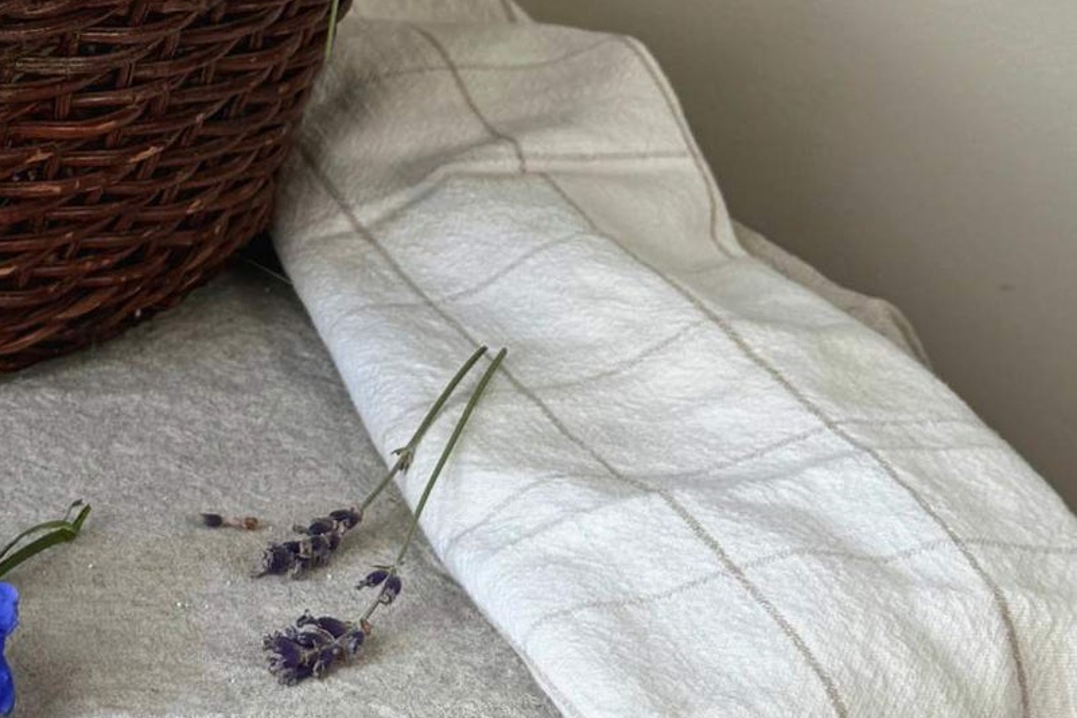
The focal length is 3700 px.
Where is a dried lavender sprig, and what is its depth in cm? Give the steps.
Location: (385, 583)
Edge pixels: (290, 684), (505, 350)
Size in pixels = √((505 − 290)² + (684 − 350)²) = 397 px
Physical size ≈ 6.1 cm
Distance from the camera = focal length × physical size / size in pixels = 3700 × 6.1 / 397 = 56.9 cm
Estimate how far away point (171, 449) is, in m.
0.64
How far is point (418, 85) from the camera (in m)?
0.74
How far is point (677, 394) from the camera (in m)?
0.64
